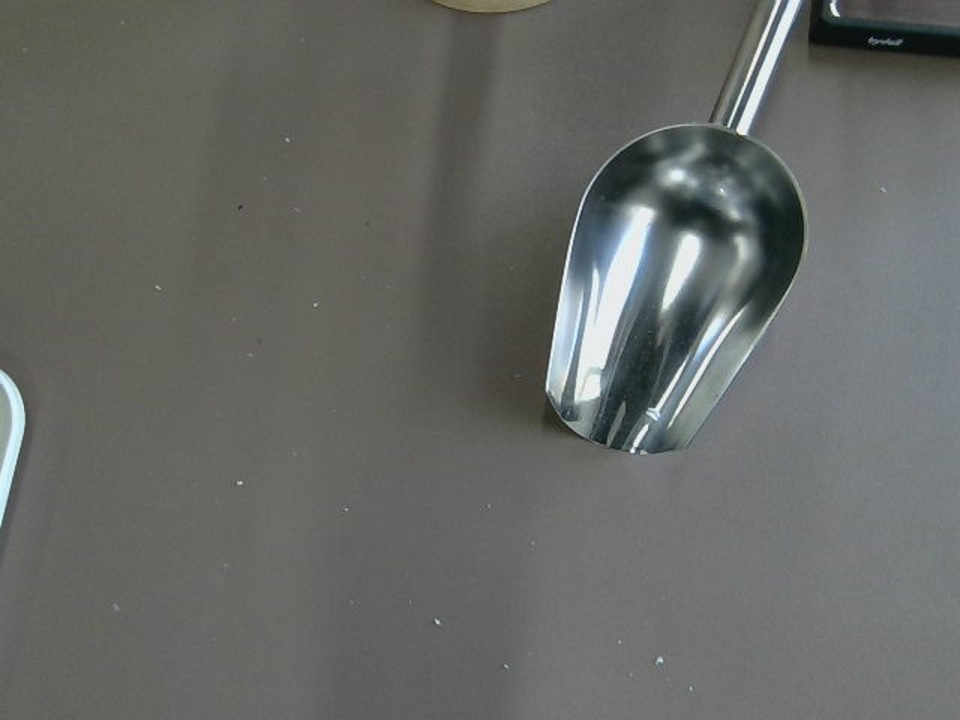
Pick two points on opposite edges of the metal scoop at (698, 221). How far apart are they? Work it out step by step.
Actual size ≈ 9.4 cm
Opposite edges: (593, 181), (800, 260)
Apparent size = √((800 − 593)² + (260 − 181)²) = 222 px
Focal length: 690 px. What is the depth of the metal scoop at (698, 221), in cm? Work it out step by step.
Distance from the camera = focal length × actual size ÷ apparent size = 690 × 9.4 ÷ 222 = 29.2 cm
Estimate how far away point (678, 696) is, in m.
0.308
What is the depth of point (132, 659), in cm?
33.4
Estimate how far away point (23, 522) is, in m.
0.350
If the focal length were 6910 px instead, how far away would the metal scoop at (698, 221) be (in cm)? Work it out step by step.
Distance from the camera = focal length × actual size ÷ apparent size = 6910 × 9.4 ÷ 222 = 292.6 cm
